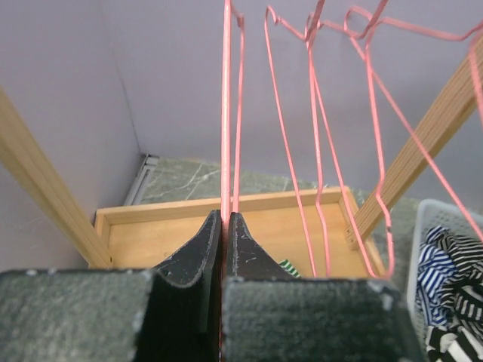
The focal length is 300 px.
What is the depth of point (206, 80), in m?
0.613
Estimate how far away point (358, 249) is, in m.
0.652
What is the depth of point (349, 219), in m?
0.687
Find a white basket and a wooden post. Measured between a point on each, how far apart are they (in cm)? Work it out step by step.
White basket: at (435, 213), depth ≈ 63.4 cm
Wooden post: at (23, 156), depth ≈ 29.9 cm
Difference across the image ≈ 65.2 cm
Depth difference = 63.4 - 29.9 = 33.5 cm
Distance = sqrt(difference across the image^2 + depth difference^2) = sqrt(65.2^2 + 33.5^2) = 73.3 cm
